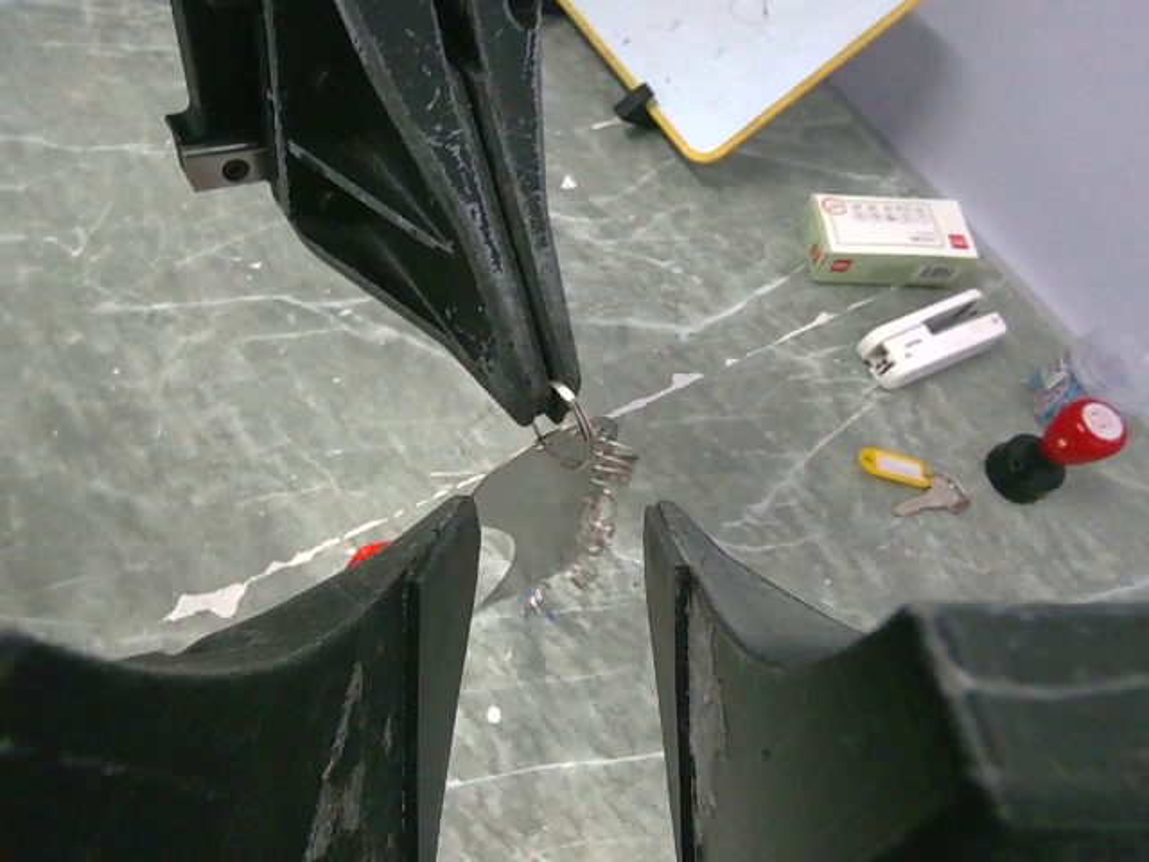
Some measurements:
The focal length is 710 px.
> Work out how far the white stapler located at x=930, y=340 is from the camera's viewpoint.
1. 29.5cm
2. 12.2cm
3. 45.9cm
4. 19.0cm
3. 45.9cm
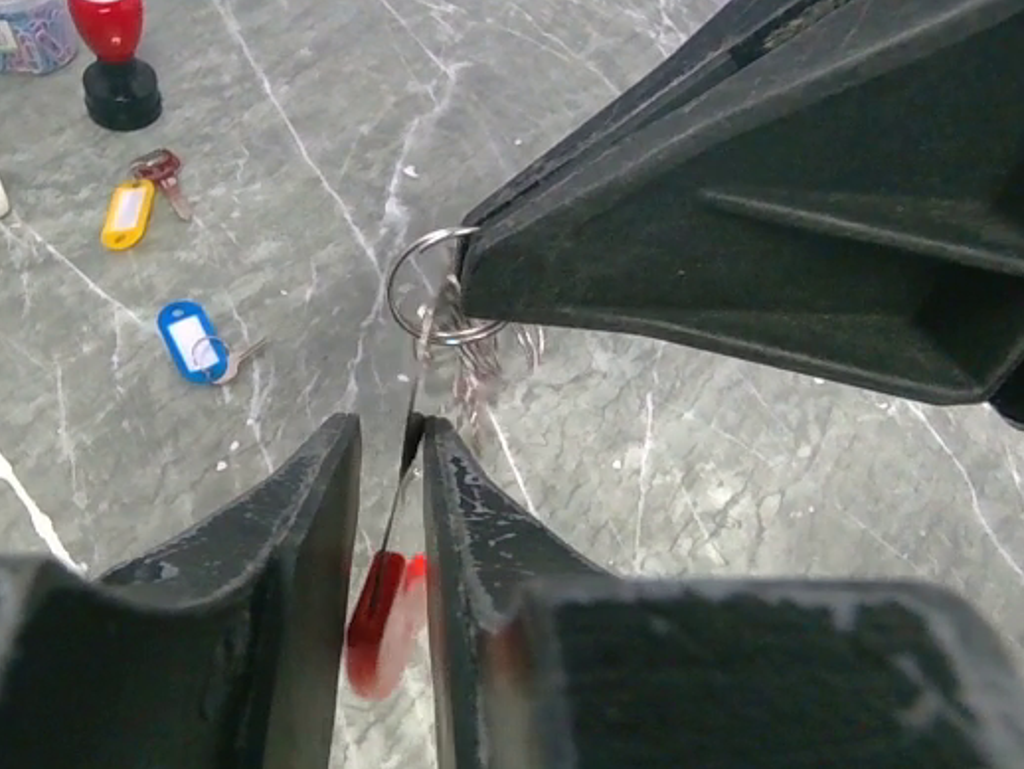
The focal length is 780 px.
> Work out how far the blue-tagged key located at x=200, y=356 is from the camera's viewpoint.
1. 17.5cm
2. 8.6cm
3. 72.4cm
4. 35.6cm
4. 35.6cm
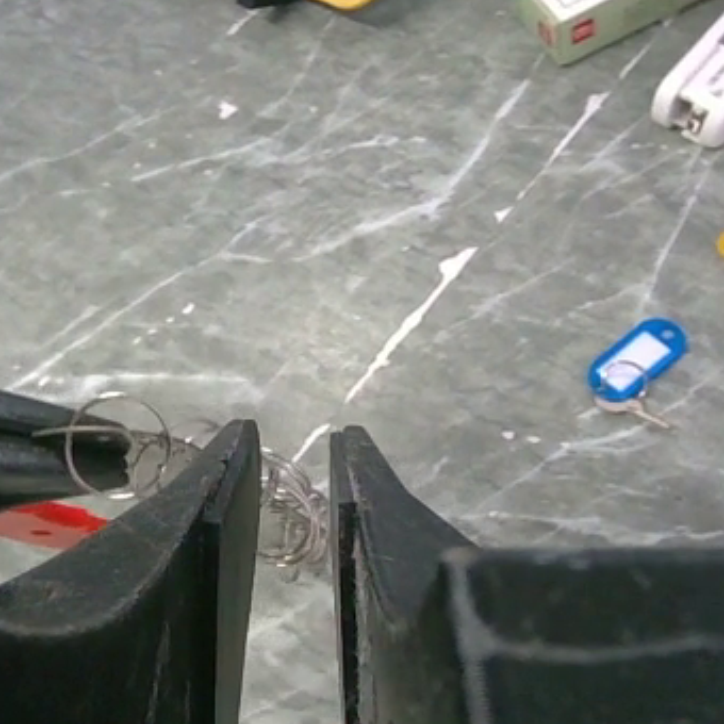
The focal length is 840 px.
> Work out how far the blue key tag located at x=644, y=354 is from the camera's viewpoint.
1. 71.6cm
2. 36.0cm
2. 36.0cm
